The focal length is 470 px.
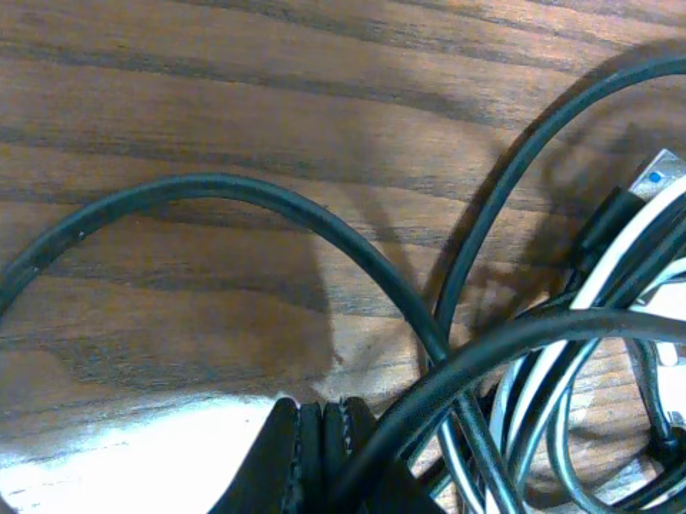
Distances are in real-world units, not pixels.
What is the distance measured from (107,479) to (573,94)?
14.0 cm

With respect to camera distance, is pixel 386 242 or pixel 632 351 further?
pixel 632 351

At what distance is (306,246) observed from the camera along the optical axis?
10.0cm

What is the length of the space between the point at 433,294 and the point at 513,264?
0.02 meters

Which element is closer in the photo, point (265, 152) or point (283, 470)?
point (283, 470)

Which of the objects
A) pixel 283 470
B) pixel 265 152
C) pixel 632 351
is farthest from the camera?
pixel 632 351

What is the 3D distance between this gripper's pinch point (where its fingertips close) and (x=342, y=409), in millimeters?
9

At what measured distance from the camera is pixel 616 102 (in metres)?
0.12

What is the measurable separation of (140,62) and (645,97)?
0.13 meters

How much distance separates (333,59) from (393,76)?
0.55 inches

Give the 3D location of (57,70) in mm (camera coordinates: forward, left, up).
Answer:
(75, 48, 32)

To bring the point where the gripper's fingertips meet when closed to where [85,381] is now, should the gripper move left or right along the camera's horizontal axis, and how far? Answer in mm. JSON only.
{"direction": "left", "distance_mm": 44}

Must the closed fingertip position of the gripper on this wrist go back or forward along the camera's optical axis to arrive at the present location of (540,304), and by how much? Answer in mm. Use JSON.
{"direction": "forward", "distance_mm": 31}

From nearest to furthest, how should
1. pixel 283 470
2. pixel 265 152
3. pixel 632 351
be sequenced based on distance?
pixel 283 470, pixel 265 152, pixel 632 351

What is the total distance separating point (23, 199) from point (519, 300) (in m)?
0.12

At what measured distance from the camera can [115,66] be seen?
79 millimetres

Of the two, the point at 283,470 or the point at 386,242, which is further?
the point at 386,242

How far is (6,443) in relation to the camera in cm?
8.5

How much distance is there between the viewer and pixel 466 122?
0.11 meters

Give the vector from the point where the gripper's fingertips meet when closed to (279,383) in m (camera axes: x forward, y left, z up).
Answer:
(0.009, 0.008, 0.005)

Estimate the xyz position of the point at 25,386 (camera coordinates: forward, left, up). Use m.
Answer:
(0.084, 0.060, -0.025)

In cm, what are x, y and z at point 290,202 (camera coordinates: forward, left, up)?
(9.5, 1.1, 1.1)

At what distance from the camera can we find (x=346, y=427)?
81mm

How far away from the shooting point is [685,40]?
12.9cm

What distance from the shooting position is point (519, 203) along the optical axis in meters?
0.12

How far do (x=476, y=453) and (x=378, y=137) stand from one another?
0.07 m

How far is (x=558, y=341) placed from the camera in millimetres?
105
